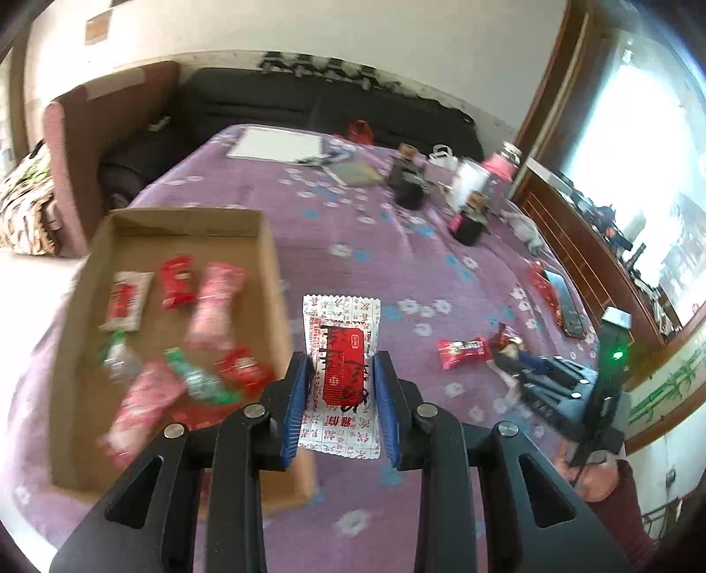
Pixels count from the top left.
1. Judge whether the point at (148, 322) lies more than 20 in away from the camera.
no
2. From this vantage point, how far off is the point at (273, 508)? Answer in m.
0.121 m
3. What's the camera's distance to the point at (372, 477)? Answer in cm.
18.0 cm
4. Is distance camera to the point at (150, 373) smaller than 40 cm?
yes
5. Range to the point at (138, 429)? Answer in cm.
13.6 cm
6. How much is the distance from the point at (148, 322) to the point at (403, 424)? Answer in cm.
23.7 cm
